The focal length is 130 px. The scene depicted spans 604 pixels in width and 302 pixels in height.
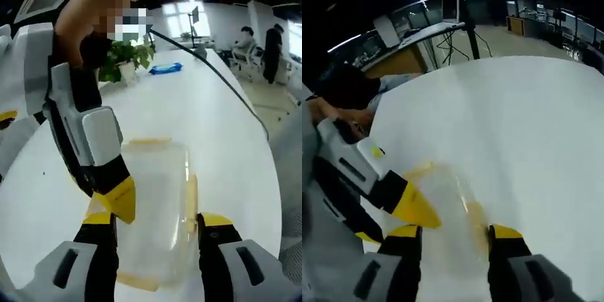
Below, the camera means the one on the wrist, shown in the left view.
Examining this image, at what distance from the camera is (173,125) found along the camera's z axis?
31.1 cm

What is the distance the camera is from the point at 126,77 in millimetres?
562

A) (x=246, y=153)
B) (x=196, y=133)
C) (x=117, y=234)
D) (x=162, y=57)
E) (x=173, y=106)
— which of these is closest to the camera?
(x=117, y=234)

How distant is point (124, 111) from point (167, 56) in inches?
40.82

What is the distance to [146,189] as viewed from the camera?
0.712 feet

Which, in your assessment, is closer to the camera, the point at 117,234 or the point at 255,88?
the point at 117,234

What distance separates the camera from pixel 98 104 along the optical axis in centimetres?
7.9

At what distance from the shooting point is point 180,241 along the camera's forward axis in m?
0.15

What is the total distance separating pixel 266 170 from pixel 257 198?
0.209 feet

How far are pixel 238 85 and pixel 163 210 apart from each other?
519 millimetres

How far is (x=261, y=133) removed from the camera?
0.23 metres

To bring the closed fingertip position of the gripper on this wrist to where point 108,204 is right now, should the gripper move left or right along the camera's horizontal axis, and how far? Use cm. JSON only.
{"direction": "left", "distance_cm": 3.4}

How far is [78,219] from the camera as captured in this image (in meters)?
0.20

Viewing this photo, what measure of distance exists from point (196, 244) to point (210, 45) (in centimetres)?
346.9

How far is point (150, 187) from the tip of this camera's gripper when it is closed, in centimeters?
9.5

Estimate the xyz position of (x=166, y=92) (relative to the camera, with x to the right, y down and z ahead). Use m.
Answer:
(0.054, -0.208, 0.443)

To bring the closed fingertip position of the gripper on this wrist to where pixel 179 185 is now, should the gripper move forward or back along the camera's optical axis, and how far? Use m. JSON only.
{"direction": "forward", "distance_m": 0.084}

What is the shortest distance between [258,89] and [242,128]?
8.673 ft

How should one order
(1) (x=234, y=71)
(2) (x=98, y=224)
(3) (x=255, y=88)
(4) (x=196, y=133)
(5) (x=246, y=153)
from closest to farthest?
(2) (x=98, y=224)
(5) (x=246, y=153)
(4) (x=196, y=133)
(3) (x=255, y=88)
(1) (x=234, y=71)

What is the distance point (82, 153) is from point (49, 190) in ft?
1.04

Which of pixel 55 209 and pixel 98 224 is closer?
pixel 98 224

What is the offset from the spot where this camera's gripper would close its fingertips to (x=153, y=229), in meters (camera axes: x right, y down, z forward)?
(0.001, 0.062, 0.045)

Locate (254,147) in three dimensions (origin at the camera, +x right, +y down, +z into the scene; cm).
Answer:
(20.7, -0.7, 20.9)

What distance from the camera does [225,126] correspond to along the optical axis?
0.27 m

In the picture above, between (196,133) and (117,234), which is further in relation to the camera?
(196,133)

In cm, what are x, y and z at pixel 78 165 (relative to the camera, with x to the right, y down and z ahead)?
(-8.0, 1.5, 13.2)

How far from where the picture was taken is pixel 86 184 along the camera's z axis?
142 mm
